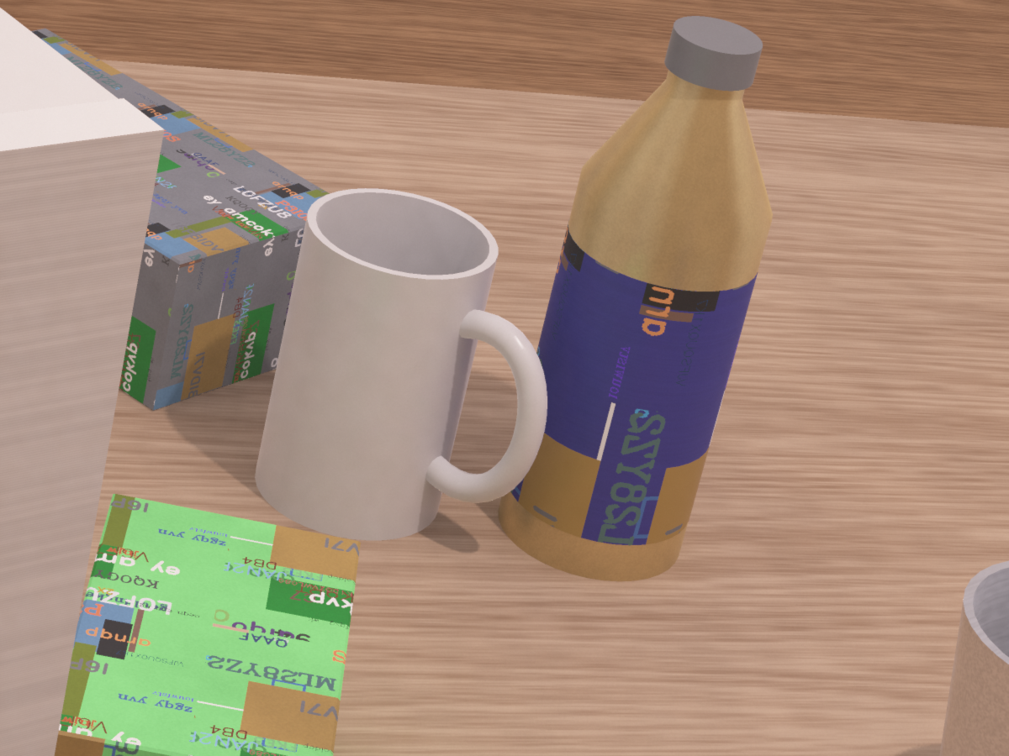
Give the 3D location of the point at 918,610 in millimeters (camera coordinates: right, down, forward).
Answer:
(147, 82, 1125)

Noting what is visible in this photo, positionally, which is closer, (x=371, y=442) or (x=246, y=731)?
(x=246, y=731)

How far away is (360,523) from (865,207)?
0.426 m

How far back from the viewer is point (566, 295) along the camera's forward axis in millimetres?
1066

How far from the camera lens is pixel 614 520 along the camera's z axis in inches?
42.73

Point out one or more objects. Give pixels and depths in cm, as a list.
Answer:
- bottle [647, 317]: 104.9 cm

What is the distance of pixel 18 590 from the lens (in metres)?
0.626

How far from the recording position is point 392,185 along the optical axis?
134.6cm

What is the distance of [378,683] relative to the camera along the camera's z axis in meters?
1.012

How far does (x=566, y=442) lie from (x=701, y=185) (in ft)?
0.342

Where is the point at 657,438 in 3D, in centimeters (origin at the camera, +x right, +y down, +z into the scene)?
(5.2, 2.0, 107.2)

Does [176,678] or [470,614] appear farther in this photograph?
[470,614]

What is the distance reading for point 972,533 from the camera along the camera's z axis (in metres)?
1.183

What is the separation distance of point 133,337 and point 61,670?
49.2 cm

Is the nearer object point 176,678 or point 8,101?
point 8,101

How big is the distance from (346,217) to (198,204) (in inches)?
3.23

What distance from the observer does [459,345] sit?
1.064 metres

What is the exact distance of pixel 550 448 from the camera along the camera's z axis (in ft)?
3.554
